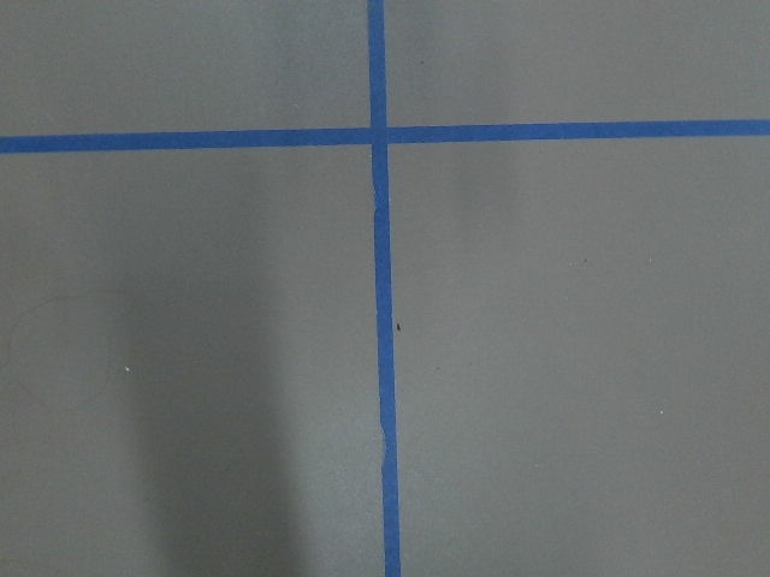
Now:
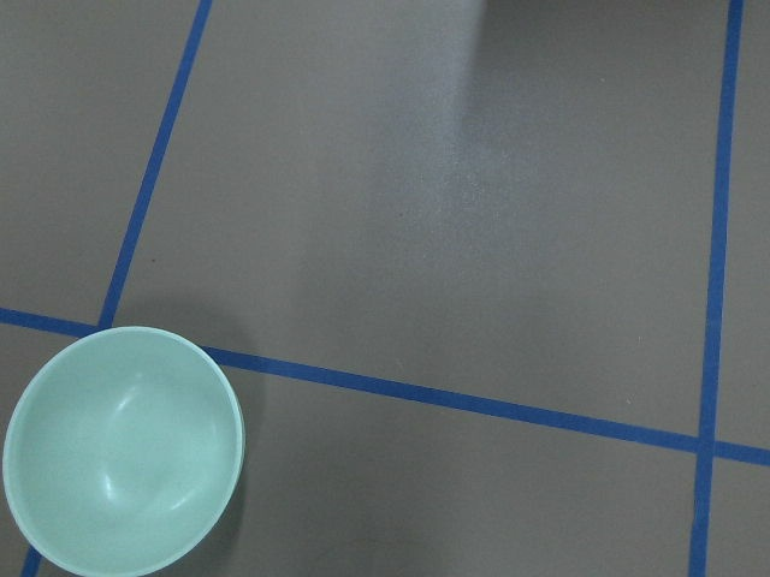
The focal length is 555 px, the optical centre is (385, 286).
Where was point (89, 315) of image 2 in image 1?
out of view
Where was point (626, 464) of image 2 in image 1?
[304, 170]
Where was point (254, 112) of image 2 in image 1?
out of view
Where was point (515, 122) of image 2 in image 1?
out of view
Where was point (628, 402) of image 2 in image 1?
[298, 106]
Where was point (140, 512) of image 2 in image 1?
out of view
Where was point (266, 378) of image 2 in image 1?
out of view
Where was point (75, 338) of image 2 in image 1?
out of view
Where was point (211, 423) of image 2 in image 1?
out of view
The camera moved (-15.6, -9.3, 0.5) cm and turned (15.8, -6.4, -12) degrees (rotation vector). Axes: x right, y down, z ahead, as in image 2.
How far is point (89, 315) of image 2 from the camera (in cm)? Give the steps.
Match in image 1: out of view, so can't triangulate
Depth ≈ 38.2 cm
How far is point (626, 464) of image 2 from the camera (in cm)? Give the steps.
Match in image 1: (304, 170)
Lens distortion: small
Corrected for the turn = (304, 170) rotated by (-15.8, 6.4, 12) degrees = (377, 317)
Disparity in x = 377 - 626 = -249 px
Pixels from centre = 377 - 385 = -8 px
Depth = (focal length × move right - pixels from centre × move ahead) / disparity = (555 × (-15.6) - (-8) × 0.5) / (-249) = (-8658 - (-4)) / (-249) = -8654 / (-249) = 34.8 cm
